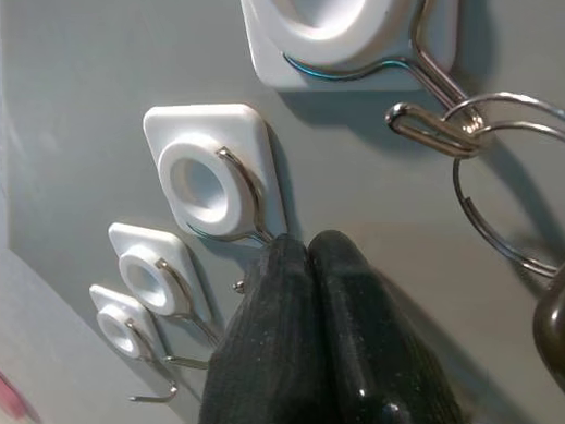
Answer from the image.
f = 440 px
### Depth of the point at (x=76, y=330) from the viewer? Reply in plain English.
The depth of the point at (x=76, y=330) is 27.7cm.

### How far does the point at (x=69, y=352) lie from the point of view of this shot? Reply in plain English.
The distance between the lens and the point at (x=69, y=352) is 31.3cm.

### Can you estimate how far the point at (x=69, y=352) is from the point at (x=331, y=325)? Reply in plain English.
The Euclidean distance from the point at (x=331, y=325) to the point at (x=69, y=352) measures 30.6cm.

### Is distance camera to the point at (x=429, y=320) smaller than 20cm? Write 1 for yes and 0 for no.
1

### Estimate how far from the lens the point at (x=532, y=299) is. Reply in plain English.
Looking through the camera, the point at (x=532, y=299) is about 8.7cm away.

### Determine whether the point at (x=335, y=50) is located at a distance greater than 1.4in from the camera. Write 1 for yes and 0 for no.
1

